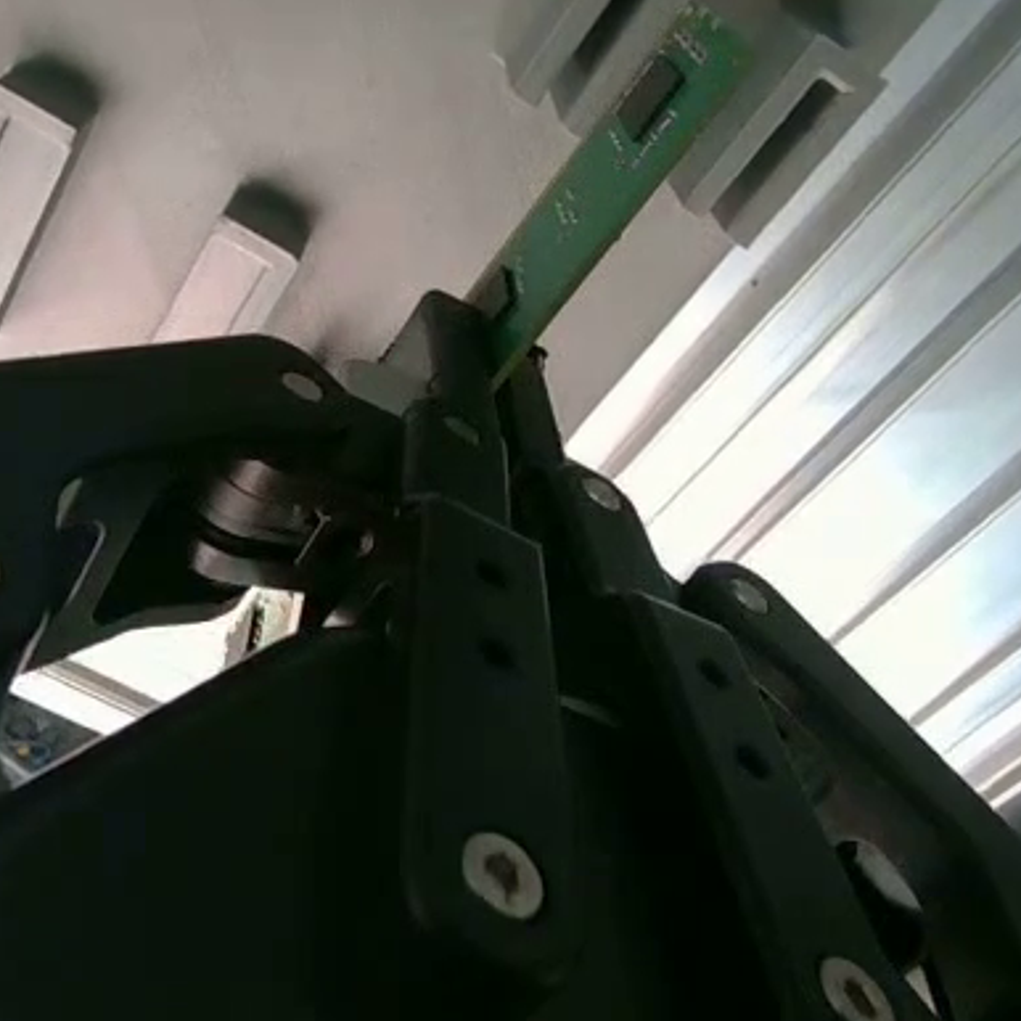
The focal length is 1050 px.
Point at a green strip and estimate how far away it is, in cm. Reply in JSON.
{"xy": [659, 115], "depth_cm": 14.2}
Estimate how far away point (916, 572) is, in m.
0.26
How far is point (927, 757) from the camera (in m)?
0.11
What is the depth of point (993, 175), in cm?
20.6
